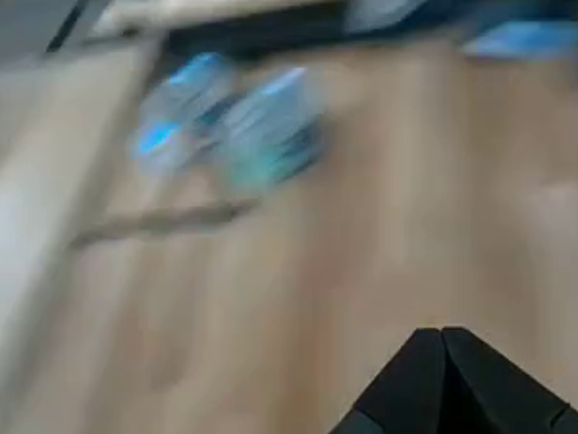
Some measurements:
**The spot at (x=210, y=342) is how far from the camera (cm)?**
40.3cm

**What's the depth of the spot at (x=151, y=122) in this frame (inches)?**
21.2in

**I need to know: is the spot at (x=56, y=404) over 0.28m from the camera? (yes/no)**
yes

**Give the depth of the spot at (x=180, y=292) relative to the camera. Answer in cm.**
44.1cm

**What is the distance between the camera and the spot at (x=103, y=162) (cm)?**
31.6cm

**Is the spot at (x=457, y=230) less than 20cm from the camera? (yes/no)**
no

